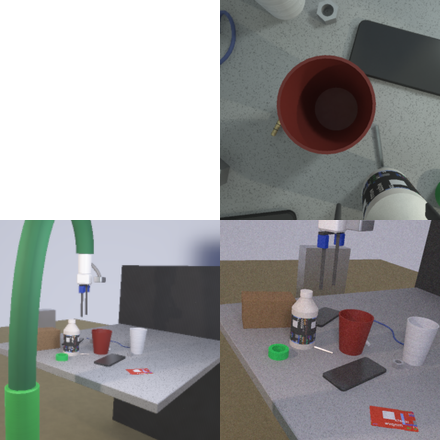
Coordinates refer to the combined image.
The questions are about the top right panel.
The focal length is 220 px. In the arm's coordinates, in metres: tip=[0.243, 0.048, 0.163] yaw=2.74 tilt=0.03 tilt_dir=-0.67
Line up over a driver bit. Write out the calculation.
Driver bit: pixel (379, 146)
Spot straight below the gripper: (369, 160)
Offset right in the picture ≈ 0.013 m
Offset up in the picture ≈ 0.020 m
Picture right, in the arm's axes = (cos(yaw), sin(yaw)) = (cos(2.74), sin(2.74)) = (-0.920, 0.391)
Picture up, in the arm's axes = (-sin(yaw), cos(yaw)) = (-0.391, -0.920)
Move = offset right * picture right + offset up * picture up = 0.013 * (-0.920, 0.391) + 0.020 * (-0.391, -0.920) = (-0.020, -0.013) m
Goal = tip + move = (0.243, 0.048) + (-0.020, -0.013) = (0.223, 0.035) m
Length of the move = sqrt((-0.020)^2 + (-0.013)^2) = 0.024 m
Lined up to begin with (within 0.02 m)? 0.024 >= 0.02, so no
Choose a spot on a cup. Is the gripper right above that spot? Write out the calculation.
Cup: pixel (326, 104)
Spot straight below the gripper: (369, 160)
Offset right in the picture ≈ -0.058 m
Offset up in the picture ≈ 0.074 m
Picture right, in the arm's axes = (cos(yaw), sin(yaw)) = (cos(2.74), sin(2.74)) = (-0.920, 0.391)
Picture up, in the arm's axes = (-sin(yaw), cos(yaw)) = (-0.391, -0.920)
Move = offset right * picture right + offset up * picture up = -0.058 * (-0.920, 0.391) + 0.074 * (-0.391, -0.920) = (0.024, -0.091) m
Goal = tip + move = (0.243, 0.048) + (0.024, -0.091) = (0.267, -0.043) m
Length of the move = sqrt(0.024^2 + (-0.091)^2) = 0.094 m
Lined up (within 0.02 m)? 0.094 >= 0.02, so no
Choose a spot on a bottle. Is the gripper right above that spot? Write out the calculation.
Bottle: pixel (392, 202)
Spot straight below the gripper: (369, 160)
Offset right in the picture ≈ 0.014 m
Offset up in the picture ≈ -0.016 m
Picture right, in the arm's axes = (cos(yaw), sin(yaw)) = (cos(2.74), sin(2.74)) = (-0.920, 0.391)
Picture up, in the arm's axes = (-sin(yaw), cos(yaw)) = (-0.391, -0.920)
Move = offset right * picture right + offset up * picture up = 0.014 * (-0.920, 0.391) + (-0.016) * (-0.391, -0.920) = (-0.007, 0.020) m
Goal = tip + move = (0.243, 0.048) + (-0.007, 0.020) = (0.236, 0.068) m
Length of the move = sqrt((-0.007)^2 + 0.020^2) = 0.021 m
Lined up (within 0.02 m)? 0.021 >= 0.02, so no
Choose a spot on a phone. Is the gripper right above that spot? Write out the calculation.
Phone: pixel (408, 58)
Spot straight below the gripper: (369, 160)
Offset right in the picture ≈ 0.050 m
Offset up in the picture ≈ 0.134 m
Picture right, in the arm's axes = (cos(yaw), sin(yaw)) = (cos(2.74), sin(2.74)) = (-0.920, 0.391)
Picture up, in the arm's axes = (-sin(yaw), cos(yaw)) = (-0.391, -0.920)
Move = offset right * picture right + offset up * picture up = 0.050 * (-0.920, 0.391) + 0.134 * (-0.391, -0.920) = (-0.098, -0.104) m
Goal = tip + move = (0.243, 0.048) + (-0.098, -0.104) = (0.145, -0.056) m
Length of the move = sqrt((-0.098)^2 + (-0.104)^2) = 0.143 m
Lined up (within 0.02 m)? 0.143 >= 0.02, so no
